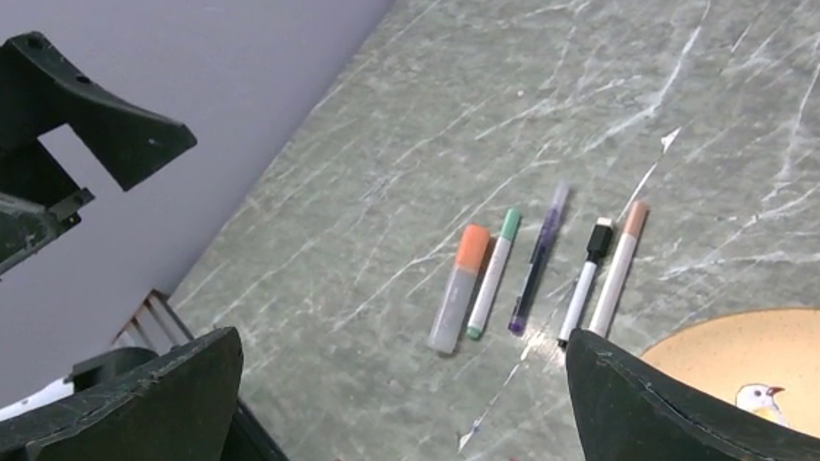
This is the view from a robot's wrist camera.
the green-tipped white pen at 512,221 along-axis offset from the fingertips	11.2 inches.
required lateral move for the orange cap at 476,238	Right.
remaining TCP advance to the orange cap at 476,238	10.7 inches.
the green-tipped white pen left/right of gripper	Right.
